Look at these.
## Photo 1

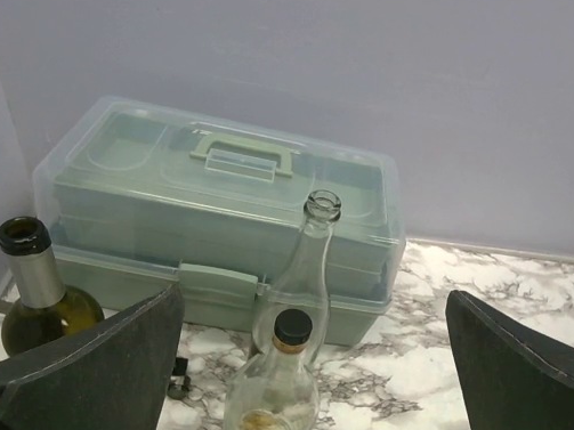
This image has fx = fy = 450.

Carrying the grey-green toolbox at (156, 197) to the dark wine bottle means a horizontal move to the left in the frame.
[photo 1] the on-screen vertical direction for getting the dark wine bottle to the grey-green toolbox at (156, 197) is up
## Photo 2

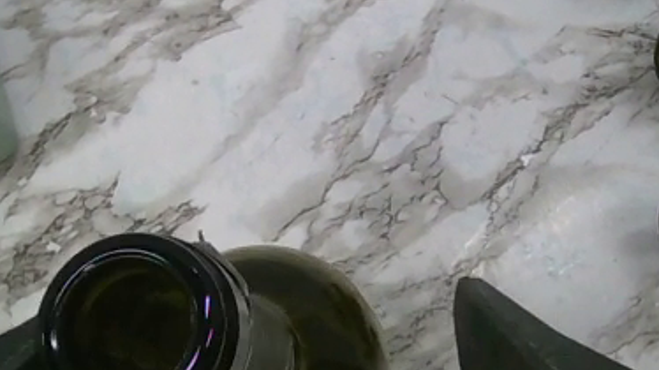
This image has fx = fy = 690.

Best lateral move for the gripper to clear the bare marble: left.
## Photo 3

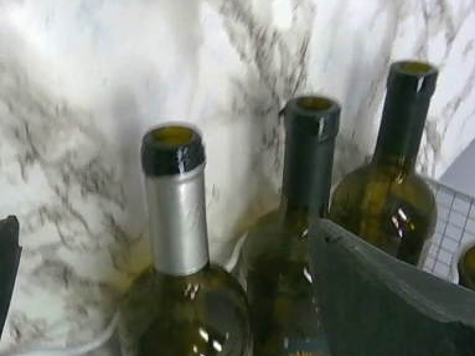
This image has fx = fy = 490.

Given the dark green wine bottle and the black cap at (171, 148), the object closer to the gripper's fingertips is the black cap.
